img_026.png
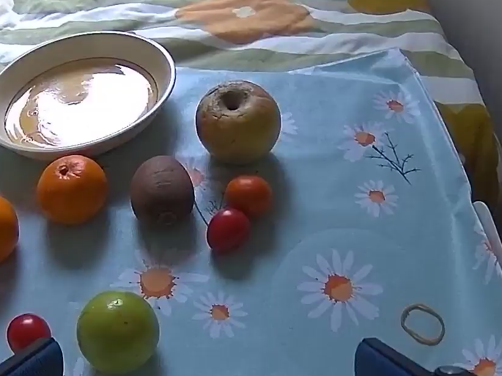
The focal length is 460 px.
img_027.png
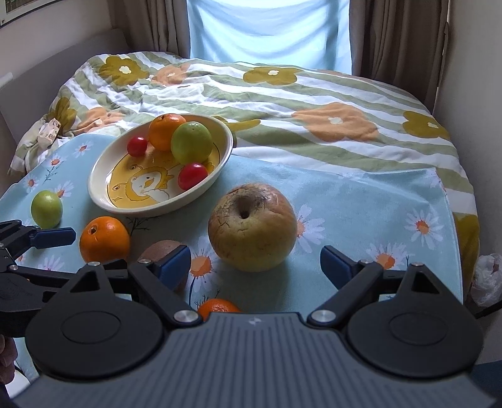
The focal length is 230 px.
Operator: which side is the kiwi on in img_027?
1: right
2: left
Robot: 2
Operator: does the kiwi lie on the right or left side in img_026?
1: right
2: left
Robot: 2
